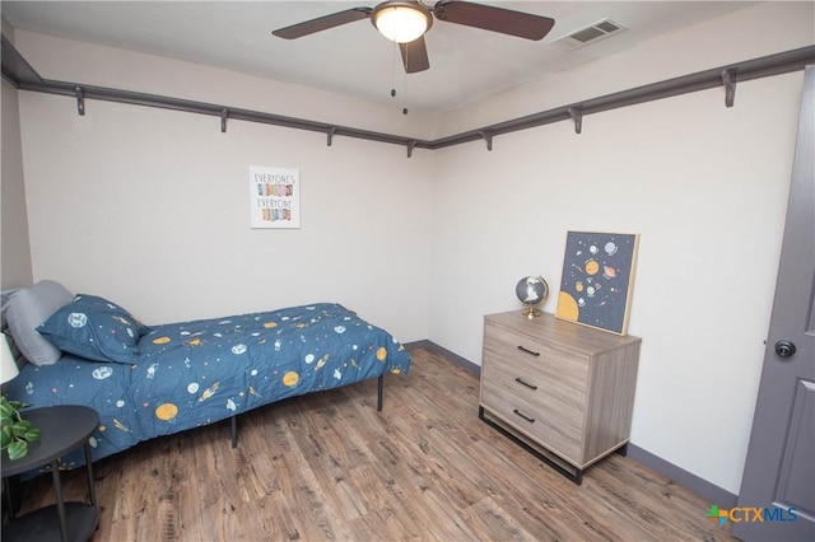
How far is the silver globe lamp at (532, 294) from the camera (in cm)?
267.0
